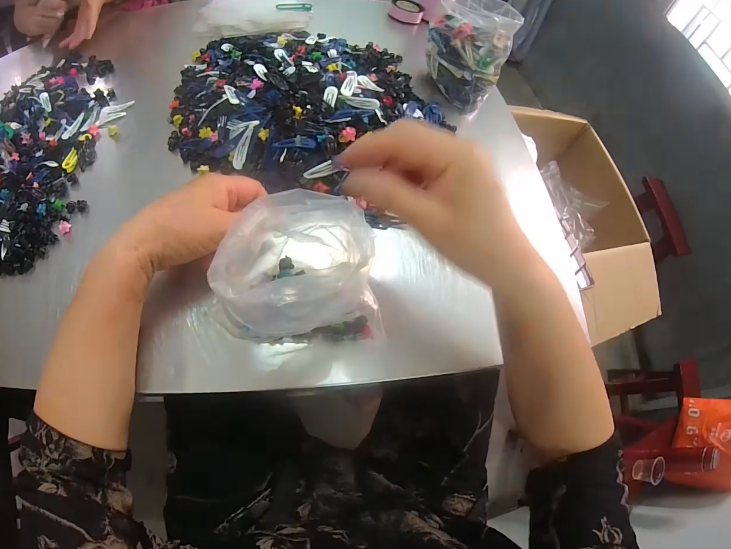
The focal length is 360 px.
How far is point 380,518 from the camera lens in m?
0.306

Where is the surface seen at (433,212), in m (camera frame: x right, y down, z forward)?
(0.038, -0.035, 0.197)

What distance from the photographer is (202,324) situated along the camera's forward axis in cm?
29.1

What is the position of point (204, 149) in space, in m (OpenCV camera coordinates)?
(-0.169, -0.138, 0.345)

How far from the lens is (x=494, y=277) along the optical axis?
0.714 ft

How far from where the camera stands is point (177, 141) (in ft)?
1.155

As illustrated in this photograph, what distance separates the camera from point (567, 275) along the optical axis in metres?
0.400

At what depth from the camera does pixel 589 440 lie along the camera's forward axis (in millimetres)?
241

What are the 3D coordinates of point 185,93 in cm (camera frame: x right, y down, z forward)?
(-21.5, -23.0, 36.7)

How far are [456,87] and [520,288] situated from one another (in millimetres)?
359

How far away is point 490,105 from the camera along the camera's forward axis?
0.478 metres

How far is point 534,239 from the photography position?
40.4cm

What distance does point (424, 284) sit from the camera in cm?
39.7

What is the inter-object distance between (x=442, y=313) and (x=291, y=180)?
214 millimetres
